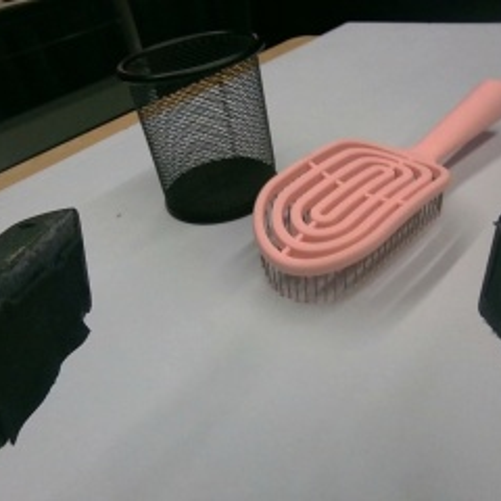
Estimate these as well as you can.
Width of the cup at [193, 78] please. (in cm) Just the number.
7.7
The cup at [193, 78] to the brush handle at [485, 107], how far? (in cm) Just the number.
19.8
wondering how long the cup at [193, 78] is
(in cm) Just the number.
12.8
